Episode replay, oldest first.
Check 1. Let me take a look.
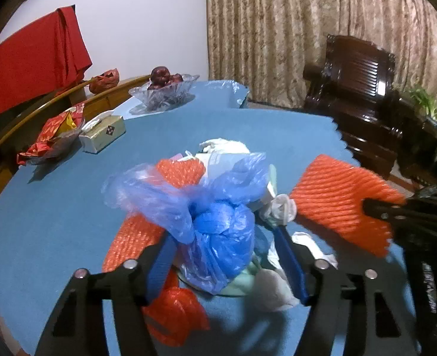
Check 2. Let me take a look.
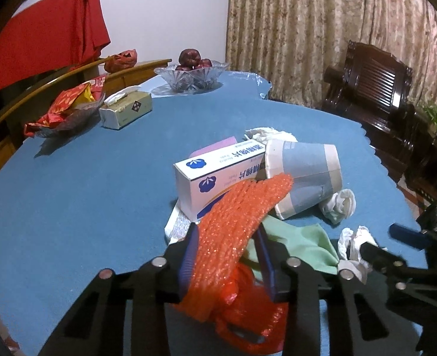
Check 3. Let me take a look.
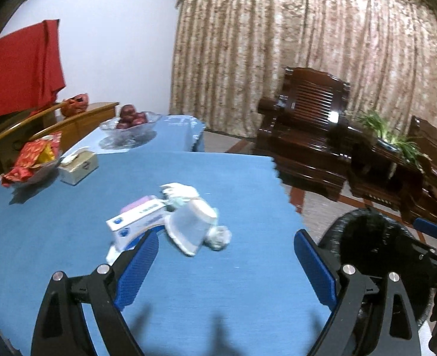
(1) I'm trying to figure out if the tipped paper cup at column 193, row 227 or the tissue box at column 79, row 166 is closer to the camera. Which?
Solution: The nearer one is the tipped paper cup.
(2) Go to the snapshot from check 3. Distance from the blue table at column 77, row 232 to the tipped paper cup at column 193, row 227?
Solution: Approximately 0.261 metres.
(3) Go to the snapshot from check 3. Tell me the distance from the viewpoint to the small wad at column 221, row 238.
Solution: That's 0.286 metres.
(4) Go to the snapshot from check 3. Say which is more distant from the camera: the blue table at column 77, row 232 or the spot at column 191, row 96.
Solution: My answer is the spot at column 191, row 96.
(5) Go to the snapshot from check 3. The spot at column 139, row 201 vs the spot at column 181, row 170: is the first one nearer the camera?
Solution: Yes.
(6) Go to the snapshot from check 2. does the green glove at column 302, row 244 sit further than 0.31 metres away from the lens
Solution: No.
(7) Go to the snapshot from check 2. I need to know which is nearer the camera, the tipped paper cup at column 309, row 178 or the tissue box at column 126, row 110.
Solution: The tipped paper cup is closer to the camera.
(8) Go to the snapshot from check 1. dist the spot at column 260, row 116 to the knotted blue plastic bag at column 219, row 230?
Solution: Looks like 0.373 metres.
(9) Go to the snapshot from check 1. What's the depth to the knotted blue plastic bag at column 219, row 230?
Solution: That's 0.122 metres.
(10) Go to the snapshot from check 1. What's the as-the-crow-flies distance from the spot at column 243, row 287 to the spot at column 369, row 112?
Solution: It's about 1.621 metres.
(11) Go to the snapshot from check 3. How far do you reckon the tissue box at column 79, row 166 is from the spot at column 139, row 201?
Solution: Around 0.276 metres.
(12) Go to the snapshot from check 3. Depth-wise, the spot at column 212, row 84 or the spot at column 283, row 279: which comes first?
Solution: That's the spot at column 283, row 279.
